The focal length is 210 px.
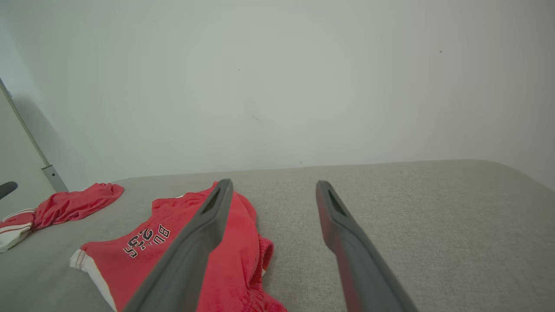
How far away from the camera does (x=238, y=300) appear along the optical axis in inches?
6.27

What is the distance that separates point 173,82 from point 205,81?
12.6cm

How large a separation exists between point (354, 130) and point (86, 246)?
0.663 m

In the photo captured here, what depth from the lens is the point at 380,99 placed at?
607 millimetres

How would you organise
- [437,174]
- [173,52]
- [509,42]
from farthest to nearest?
[173,52] → [509,42] → [437,174]

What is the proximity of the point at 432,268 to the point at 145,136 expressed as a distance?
982 mm

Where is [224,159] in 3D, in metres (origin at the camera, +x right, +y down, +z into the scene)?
(-0.197, 0.014, 0.818)

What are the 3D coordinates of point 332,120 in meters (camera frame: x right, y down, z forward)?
(0.176, -0.111, 0.663)

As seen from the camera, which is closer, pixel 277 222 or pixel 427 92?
pixel 277 222

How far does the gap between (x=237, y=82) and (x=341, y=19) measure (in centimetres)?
35.0

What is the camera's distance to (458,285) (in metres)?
0.185

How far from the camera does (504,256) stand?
20.1 centimetres

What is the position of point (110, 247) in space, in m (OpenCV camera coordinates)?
(-0.227, 0.126, 0.285)

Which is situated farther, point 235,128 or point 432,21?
point 235,128

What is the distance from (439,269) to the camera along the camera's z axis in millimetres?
204

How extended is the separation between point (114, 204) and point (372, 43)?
2.403 ft

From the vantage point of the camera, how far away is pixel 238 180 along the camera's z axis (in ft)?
1.515

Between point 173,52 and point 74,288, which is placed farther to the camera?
point 173,52

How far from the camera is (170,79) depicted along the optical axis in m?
0.739

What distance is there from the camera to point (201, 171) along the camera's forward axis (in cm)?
87.1

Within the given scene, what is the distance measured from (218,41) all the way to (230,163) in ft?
1.369

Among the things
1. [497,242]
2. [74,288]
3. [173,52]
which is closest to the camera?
[497,242]

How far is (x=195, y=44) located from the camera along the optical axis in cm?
67.1
